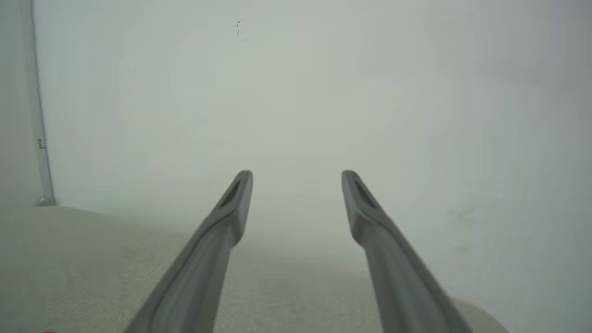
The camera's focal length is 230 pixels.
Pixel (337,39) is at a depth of 55.0 cm.
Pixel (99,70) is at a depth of 71.0 cm.
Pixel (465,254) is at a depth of 57.0 cm.
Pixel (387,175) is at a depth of 58.0 cm.
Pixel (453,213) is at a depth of 56.1 cm.
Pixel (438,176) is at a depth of 55.4 cm.
